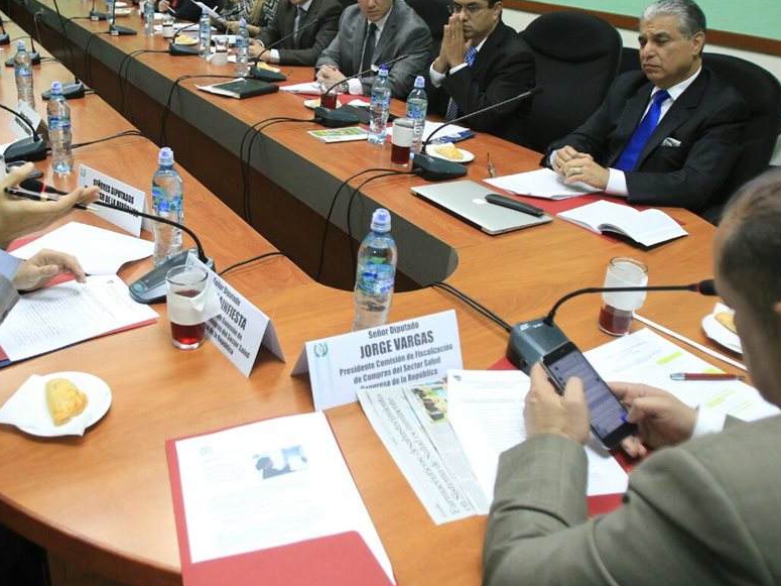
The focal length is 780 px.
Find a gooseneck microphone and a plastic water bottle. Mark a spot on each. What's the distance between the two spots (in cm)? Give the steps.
Gooseneck microphone: pixel (553, 336), depth ≈ 116.8 cm
Plastic water bottle: pixel (375, 274), depth ≈ 120.5 cm
Gap in the image plane ≈ 27.9 cm
Depth gap = 120.5 - 116.8 = 3.7 cm
Total distance = √(gap in the image plane² + depth gap²) = √(27.9² + 3.7²) = 28.1 cm
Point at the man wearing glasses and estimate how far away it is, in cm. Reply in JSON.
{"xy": [480, 55], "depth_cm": 269.0}
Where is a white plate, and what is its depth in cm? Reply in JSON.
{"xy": [39, 414], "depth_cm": 104.5}
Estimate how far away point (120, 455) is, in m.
1.00
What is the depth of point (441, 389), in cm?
112.6
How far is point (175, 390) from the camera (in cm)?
111.3
